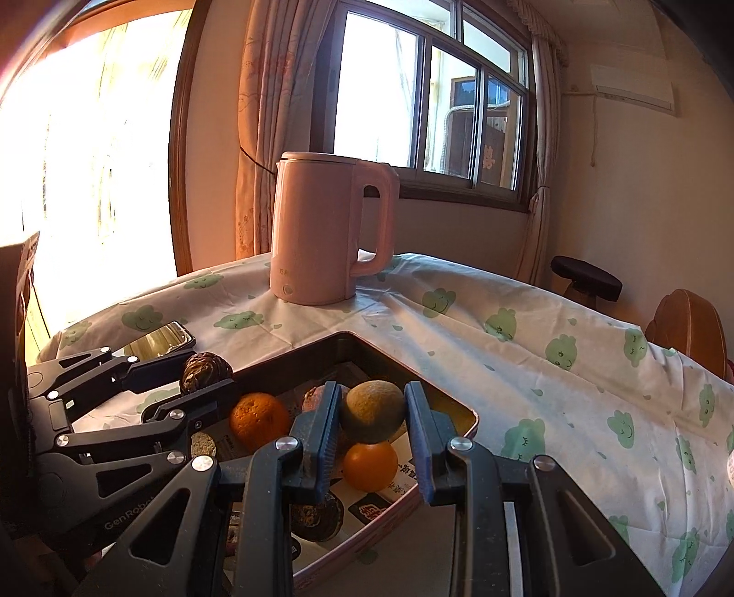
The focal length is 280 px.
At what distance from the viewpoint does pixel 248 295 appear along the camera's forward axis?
0.415 m

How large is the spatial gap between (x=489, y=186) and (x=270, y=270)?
5.907 ft

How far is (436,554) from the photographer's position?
124 mm

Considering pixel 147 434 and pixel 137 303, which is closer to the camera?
pixel 147 434

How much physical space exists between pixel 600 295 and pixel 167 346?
2148 mm

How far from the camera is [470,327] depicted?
35.0 cm

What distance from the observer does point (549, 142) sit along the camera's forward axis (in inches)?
59.49

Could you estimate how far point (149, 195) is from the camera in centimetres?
71.5

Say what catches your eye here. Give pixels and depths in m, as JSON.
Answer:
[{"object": "small brown-green round fruit", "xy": [372, 410], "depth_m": 0.103}]

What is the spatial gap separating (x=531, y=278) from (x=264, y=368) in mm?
2350

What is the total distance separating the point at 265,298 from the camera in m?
0.405

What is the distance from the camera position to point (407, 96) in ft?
3.720

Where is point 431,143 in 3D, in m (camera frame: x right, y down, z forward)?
(0.346, -0.977, 1.352)

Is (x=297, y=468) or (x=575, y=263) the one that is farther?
(x=575, y=263)

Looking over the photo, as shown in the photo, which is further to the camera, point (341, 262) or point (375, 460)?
point (341, 262)

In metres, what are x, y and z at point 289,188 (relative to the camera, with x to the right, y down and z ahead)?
(-0.108, -0.171, 0.337)

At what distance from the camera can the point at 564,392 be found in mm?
257

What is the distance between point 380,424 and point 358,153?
133.2cm
